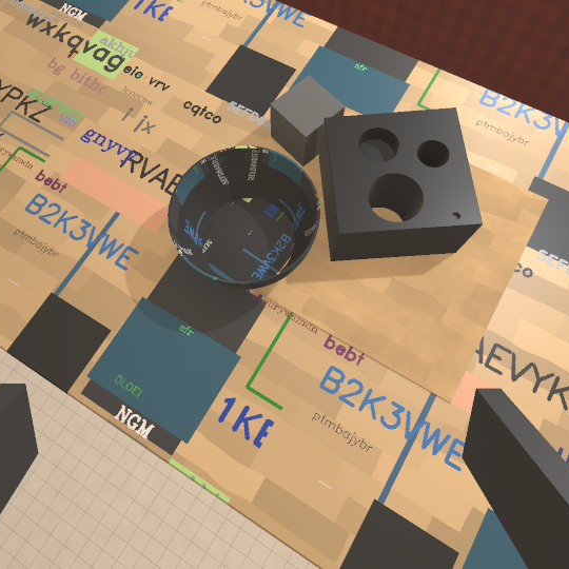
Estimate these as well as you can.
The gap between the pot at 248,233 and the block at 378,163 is 0.013 metres.
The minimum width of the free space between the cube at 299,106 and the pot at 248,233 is 0.036 metres.
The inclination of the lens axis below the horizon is 72°.
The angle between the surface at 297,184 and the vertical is 12°.
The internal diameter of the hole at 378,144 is 0.037 metres.
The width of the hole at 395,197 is 0.048 metres.
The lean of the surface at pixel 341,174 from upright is 90°.
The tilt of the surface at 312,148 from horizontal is 90°.
